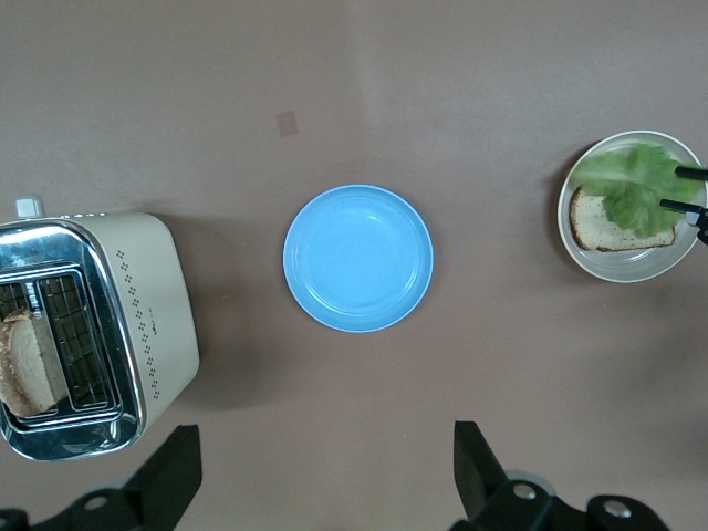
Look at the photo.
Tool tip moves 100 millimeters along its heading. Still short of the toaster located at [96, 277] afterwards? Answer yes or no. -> Yes
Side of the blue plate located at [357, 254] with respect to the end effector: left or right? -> For the blue plate located at [357, 254], it's right.
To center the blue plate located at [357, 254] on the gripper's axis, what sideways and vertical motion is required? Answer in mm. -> Go 10 millimeters to the right and 46 millimeters up.
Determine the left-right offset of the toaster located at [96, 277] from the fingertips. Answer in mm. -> 243 millimeters to the left, approximately.
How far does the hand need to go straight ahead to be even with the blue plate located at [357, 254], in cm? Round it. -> 43 centimeters in the pointing direction.
